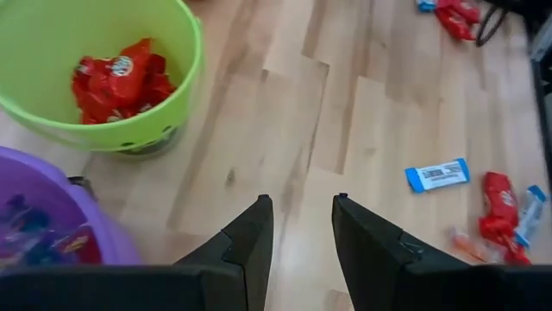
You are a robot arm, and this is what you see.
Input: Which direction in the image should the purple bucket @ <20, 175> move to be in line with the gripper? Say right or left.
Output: right
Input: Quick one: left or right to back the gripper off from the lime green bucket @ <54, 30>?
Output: right
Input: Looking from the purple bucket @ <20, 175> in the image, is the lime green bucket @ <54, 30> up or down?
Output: up
